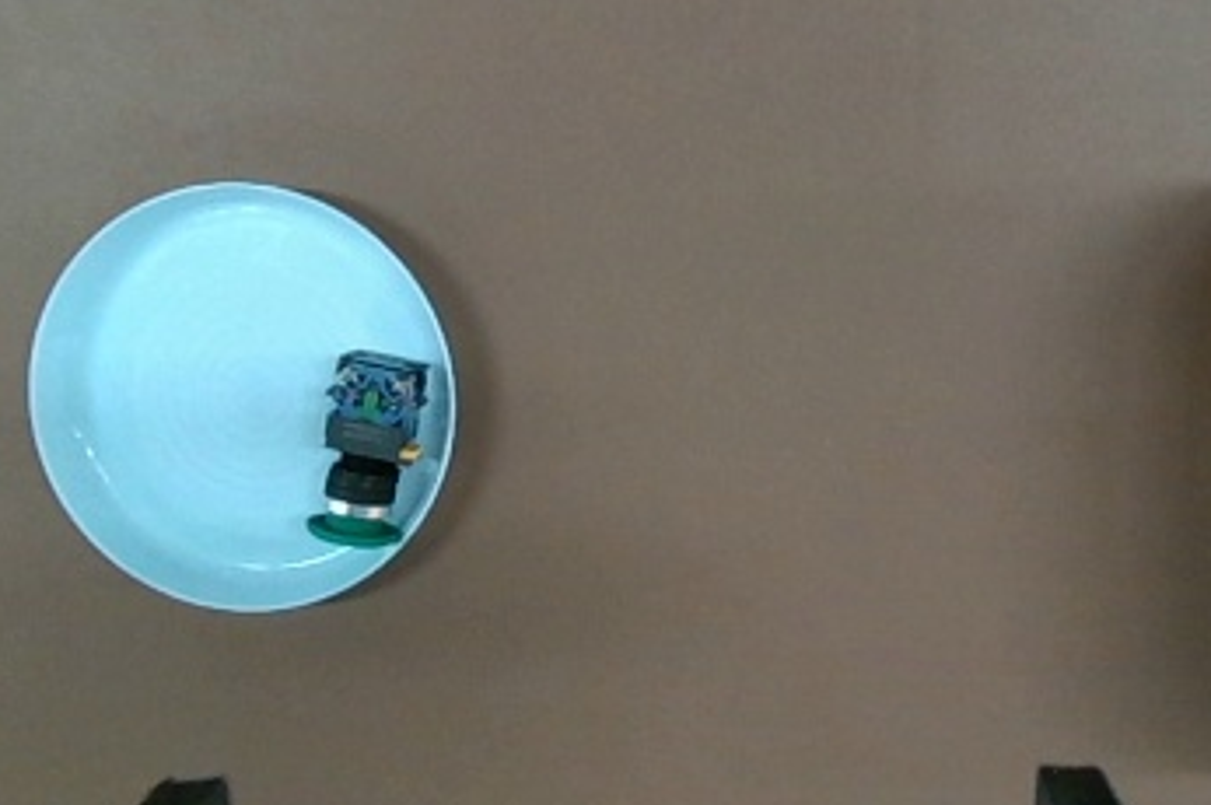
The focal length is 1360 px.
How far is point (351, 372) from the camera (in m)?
0.563
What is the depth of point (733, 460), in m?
0.583
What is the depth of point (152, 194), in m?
0.586
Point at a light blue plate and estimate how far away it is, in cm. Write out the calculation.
Location: (176, 449)
Endpoints: (29, 397), (456, 397)
Size in pixels = 456 − 29 = 427 px
True size ≈ 18.5 cm
Distance = focal length × true size ÷ size in pixels = 1360 × 18.5 ÷ 427 = 58.9 cm
